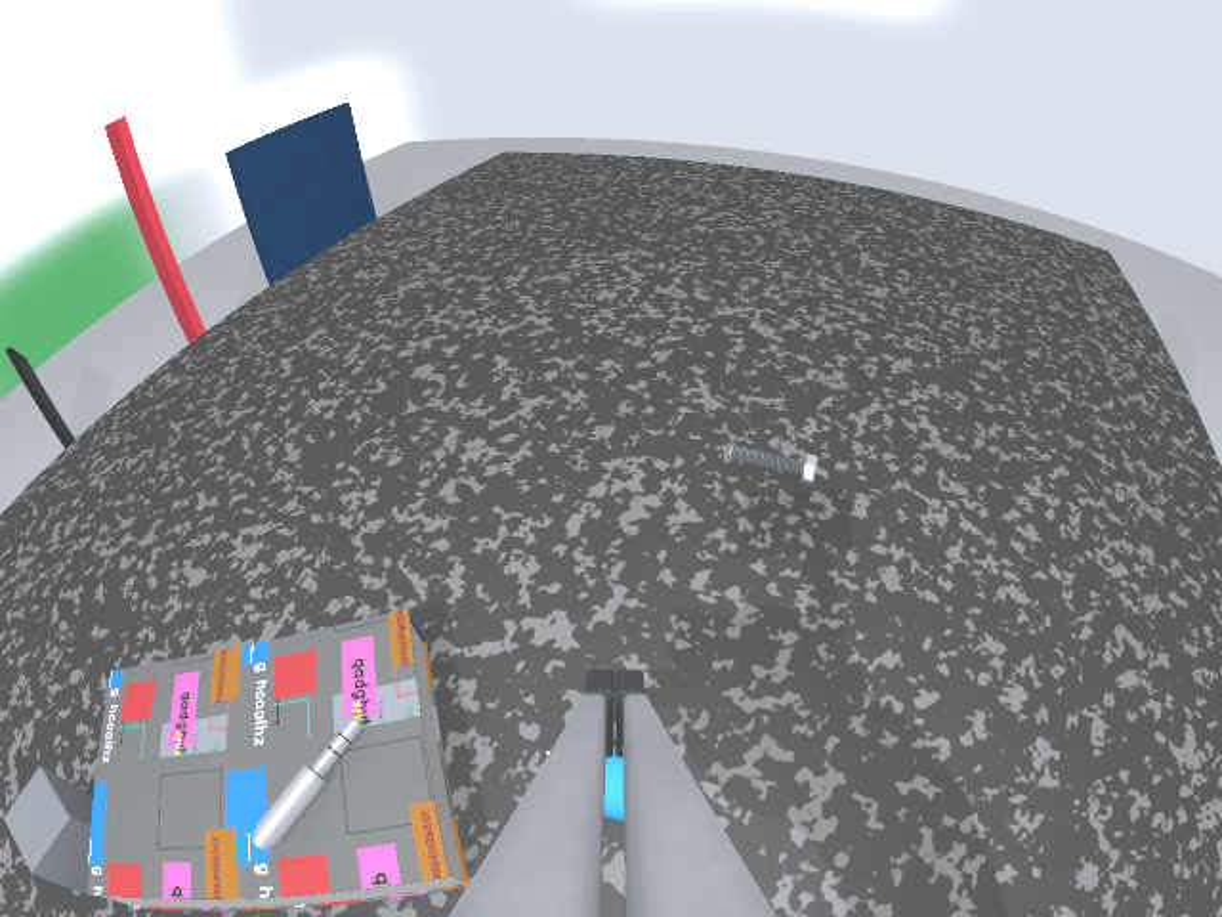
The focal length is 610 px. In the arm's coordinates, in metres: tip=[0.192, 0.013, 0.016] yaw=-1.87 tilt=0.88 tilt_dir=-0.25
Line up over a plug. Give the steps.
Plug: pixel (302, 791)
Going straight down, the gripper lands at: (626, 779)
Gap right in the image ≈ -0.128 m
Gap up in the image ≈ -0.020 m
Image right, in the arm's axes = (cos(yaw), sin(yaw)) = (cos(-1.87), sin(-1.87)) = (-0.295, -0.956)
Image up, in the arm's axes = (-sin(yaw), cos(yaw)) = (0.956, -0.295)
Move = gap right * image right + gap up * image up = -0.128 * (-0.295, -0.956) + (-0.020) * (0.956, -0.295) = (0.019, 0.128) m
Target = tip + move = (0.192, 0.013) + (0.019, 0.128) = (0.211, 0.141) m
Distance to move = sqrt(0.019^2 + 0.128^2) = 0.129 m
Already lined up (within 0.02 m)? 0.129 >= 0.02, so no
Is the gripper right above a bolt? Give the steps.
Bolt: pixel (776, 463)
Going straight down, the gripper lands at: (626, 779)
Gap right in the image ≈ 0.092 m
Gap up in the image ≈ 0.188 m
Image right, in the arm's axes = (cos(yaw), sin(yaw)) = (cos(-1.87), sin(-1.87)) = (-0.295, -0.956)
Image up, in the arm's axes = (-sin(yaw), cos(yaw)) = (0.956, -0.295)
Move = gap right * image right + gap up * image up = 0.092 * (-0.295, -0.956) + 0.188 * (0.956, -0.295) = (0.153, -0.143) m
Target = tip + move = (0.192, 0.013) + (0.153, -0.143) = (0.345, -0.130) m
Distance to move = sqrt(0.153^2 + (-0.143)^2) = 0.209 m
Lined up (within 0.02 m)? 0.209 >= 0.02, so no
